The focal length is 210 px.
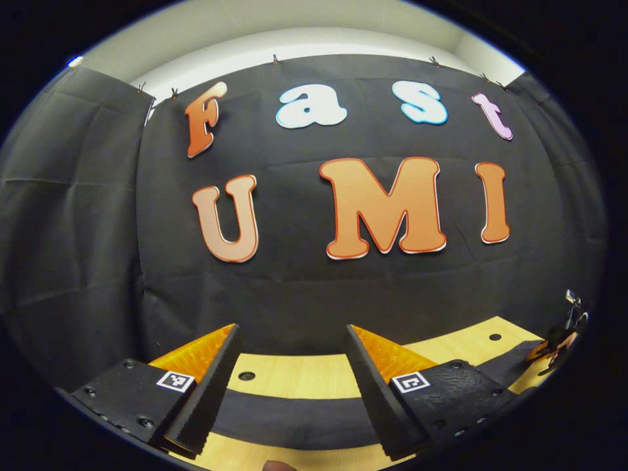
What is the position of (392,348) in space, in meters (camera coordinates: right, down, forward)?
(0.050, 0.078, 0.104)

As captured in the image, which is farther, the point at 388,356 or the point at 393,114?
the point at 393,114

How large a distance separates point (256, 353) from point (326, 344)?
27.1 cm

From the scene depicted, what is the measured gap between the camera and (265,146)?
594 mm

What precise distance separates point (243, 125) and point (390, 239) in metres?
0.628

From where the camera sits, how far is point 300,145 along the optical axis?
0.576 metres

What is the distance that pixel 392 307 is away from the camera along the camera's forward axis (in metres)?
0.567

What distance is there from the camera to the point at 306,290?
602mm

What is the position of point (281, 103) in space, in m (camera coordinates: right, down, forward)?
(-0.095, -0.506, 0.569)

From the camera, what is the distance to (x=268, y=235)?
610 mm

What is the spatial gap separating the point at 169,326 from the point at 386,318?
0.820m

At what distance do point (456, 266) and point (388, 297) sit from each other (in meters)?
0.231

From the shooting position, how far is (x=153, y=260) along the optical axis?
2.037 feet

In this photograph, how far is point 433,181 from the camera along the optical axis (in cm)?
50.0

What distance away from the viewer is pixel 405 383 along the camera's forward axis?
0.063 m

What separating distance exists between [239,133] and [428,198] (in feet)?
2.087

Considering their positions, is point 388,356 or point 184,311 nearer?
point 388,356

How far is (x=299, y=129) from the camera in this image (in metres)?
0.571

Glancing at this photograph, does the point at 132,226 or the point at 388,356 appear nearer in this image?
the point at 388,356

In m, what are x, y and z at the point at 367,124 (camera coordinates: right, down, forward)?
(0.169, -0.374, 0.531)

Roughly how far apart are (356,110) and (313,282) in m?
0.613
